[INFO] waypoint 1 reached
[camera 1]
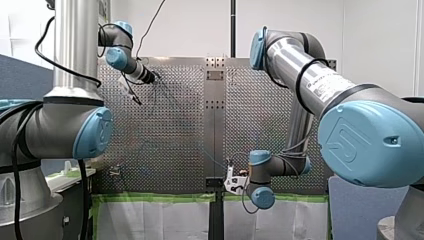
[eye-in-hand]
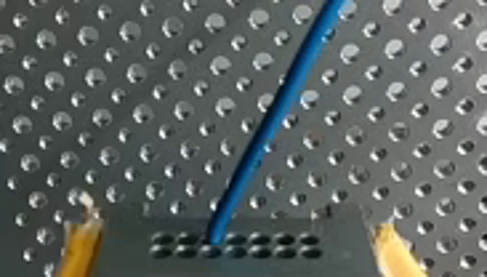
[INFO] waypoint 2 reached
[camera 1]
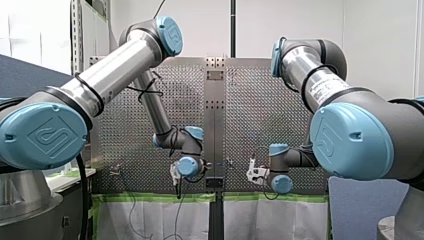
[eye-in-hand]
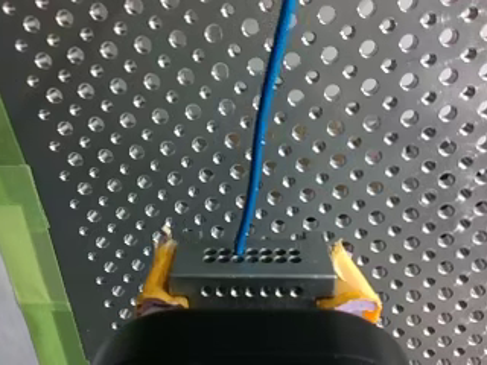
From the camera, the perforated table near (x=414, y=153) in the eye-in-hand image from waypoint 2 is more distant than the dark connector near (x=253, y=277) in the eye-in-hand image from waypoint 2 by 154 mm.
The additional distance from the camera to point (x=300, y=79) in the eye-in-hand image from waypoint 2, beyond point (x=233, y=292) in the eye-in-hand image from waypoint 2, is 140 mm.
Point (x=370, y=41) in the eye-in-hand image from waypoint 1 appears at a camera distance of 364 mm.
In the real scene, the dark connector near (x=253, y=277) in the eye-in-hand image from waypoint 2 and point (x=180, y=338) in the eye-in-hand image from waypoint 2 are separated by 38 mm, point to point.
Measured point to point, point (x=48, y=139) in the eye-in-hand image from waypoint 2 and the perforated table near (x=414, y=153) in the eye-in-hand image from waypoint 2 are 220 mm apart.
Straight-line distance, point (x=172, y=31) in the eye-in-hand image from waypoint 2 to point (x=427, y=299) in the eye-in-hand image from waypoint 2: 229 mm.
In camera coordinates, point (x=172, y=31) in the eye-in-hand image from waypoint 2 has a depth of 251 mm.
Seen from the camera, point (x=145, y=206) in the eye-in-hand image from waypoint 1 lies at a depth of 398 mm.
